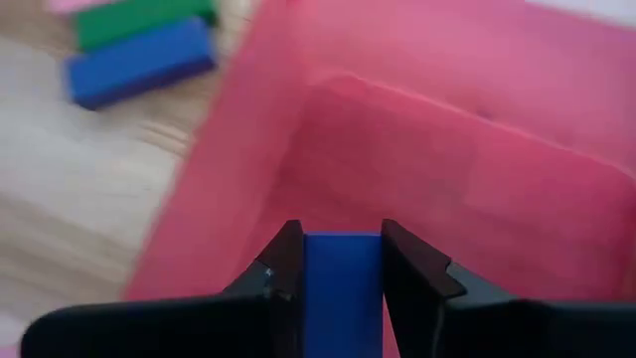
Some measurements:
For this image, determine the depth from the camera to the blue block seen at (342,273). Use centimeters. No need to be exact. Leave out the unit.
9
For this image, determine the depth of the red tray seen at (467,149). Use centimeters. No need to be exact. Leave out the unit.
16
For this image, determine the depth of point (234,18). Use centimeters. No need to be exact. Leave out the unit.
18
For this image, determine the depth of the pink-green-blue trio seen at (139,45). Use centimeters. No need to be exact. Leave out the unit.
16
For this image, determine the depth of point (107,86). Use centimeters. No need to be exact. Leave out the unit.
16
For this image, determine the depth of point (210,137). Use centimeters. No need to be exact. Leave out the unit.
17
